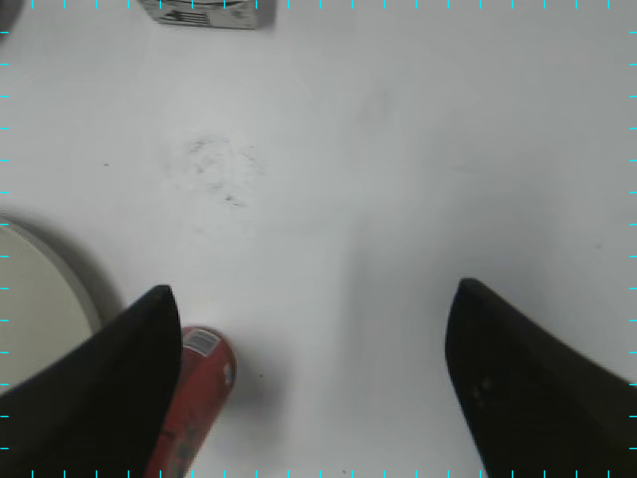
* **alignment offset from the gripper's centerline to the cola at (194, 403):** 2.4 inches to the left; 4.7 inches down
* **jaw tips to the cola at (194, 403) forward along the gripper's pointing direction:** 3.7 inches
